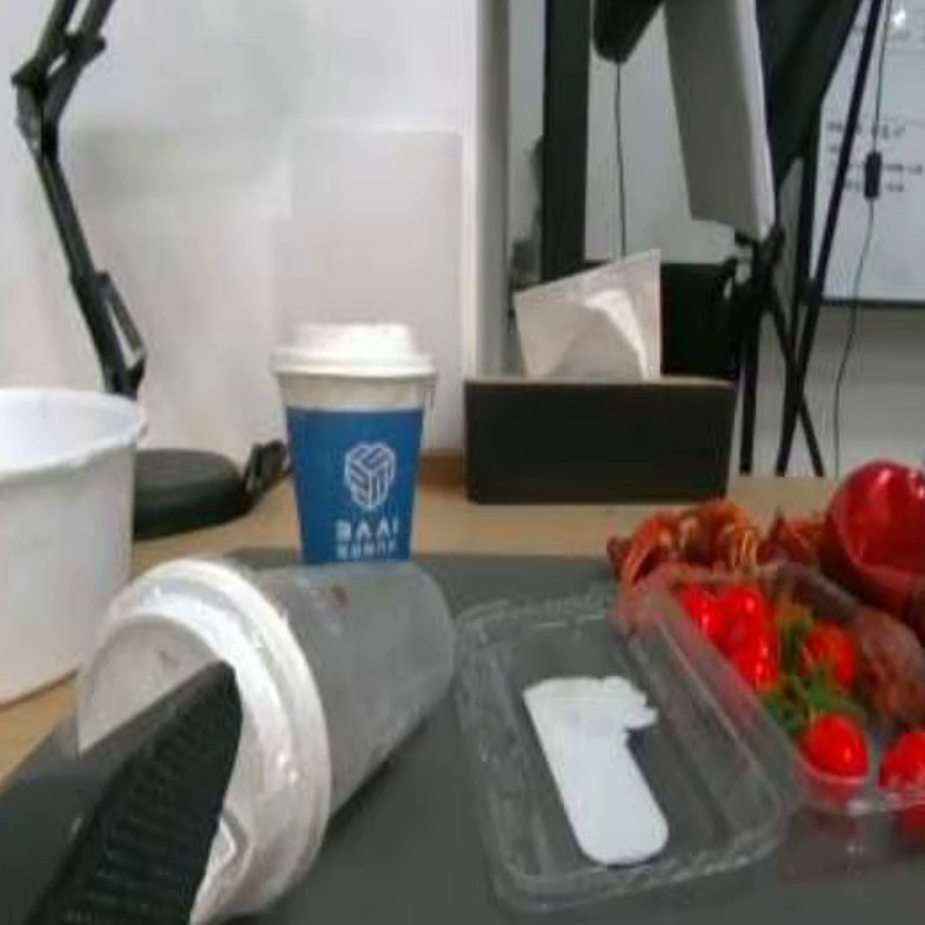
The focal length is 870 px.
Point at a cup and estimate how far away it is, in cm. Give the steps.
Pixel: (358, 383)
Edge pixels: (290, 443), (418, 443)
Apparent size = 418 - 290 = 128 px
True size ≈ 6.7 cm
Depth = focal length × true size / apparent size = 870 × 6.7 / 128 = 45.5 cm
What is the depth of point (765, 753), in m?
0.33
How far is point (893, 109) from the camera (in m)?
2.33
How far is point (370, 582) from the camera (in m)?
0.35
